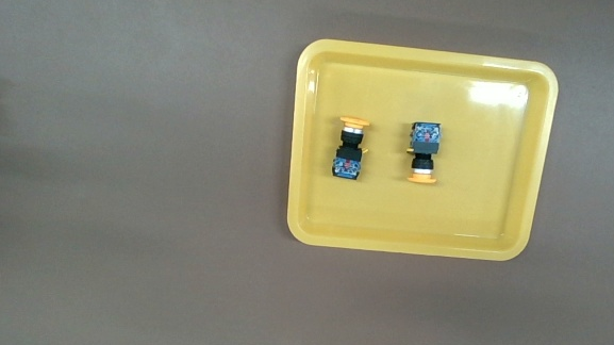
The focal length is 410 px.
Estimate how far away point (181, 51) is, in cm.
53.0
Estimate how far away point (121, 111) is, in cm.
54.5
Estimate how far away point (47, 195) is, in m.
0.567
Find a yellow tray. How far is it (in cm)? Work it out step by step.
Pixel: (493, 103)
Edges: (292, 139), (542, 163)
Size in pixels = sqrt((542 - 292)^2 + (163 - 139)^2) = 251 px
Real size ≈ 33.4 cm
Depth = focal length * real size / size in pixels = 410 * 33.4 / 251 = 54.6 cm
